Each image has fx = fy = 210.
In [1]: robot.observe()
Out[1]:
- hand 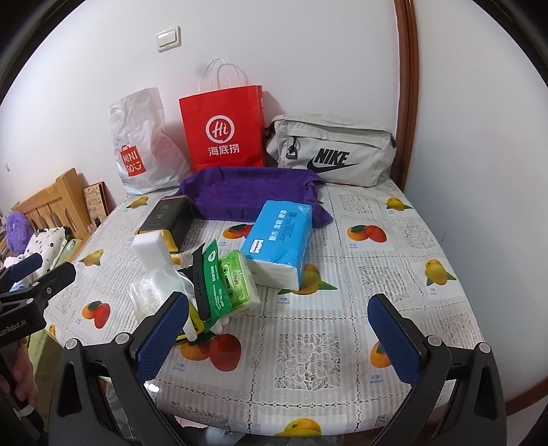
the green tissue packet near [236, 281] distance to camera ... 0.249m.
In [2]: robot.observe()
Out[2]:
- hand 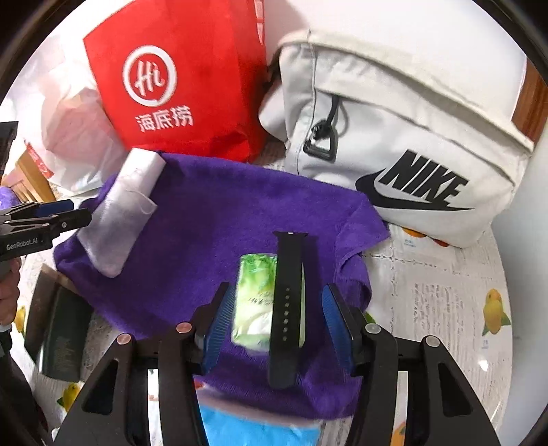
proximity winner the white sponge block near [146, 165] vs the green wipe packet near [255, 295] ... The green wipe packet.
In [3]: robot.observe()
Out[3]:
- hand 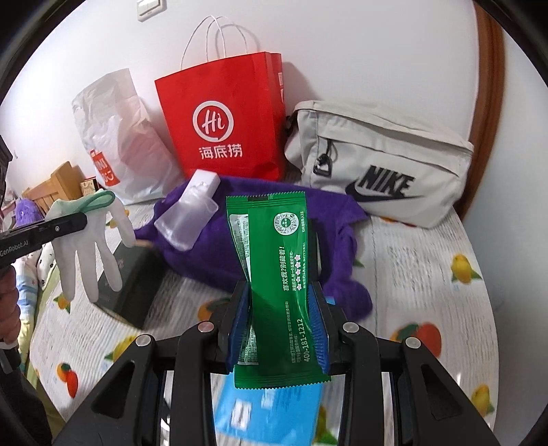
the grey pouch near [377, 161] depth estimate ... 0.293m.
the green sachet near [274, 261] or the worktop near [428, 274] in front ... The green sachet.
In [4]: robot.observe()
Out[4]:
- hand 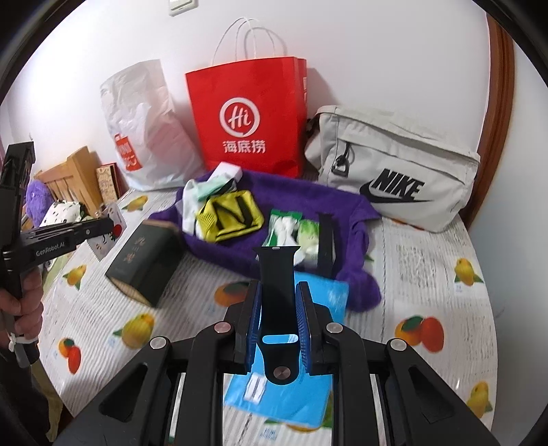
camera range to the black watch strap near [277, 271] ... 0.131m.
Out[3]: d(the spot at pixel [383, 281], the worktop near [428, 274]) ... 0.086m.
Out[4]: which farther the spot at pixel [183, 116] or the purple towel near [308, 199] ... The spot at pixel [183, 116].
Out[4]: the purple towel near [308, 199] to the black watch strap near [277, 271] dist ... 0.294m.
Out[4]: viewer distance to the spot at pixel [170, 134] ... 0.394m.
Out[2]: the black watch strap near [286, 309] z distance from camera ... 0.149m.
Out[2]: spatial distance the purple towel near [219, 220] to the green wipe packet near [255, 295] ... 0.107m.
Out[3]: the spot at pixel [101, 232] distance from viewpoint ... 0.167m.
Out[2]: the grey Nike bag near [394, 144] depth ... 0.151m.
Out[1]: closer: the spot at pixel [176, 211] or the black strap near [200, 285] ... The black strap near [200, 285].
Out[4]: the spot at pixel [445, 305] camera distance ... 0.232m.
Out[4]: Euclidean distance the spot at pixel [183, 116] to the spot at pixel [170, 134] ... 0.153m.
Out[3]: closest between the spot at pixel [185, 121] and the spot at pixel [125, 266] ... The spot at pixel [125, 266].
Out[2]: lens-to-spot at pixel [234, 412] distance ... 0.093m.
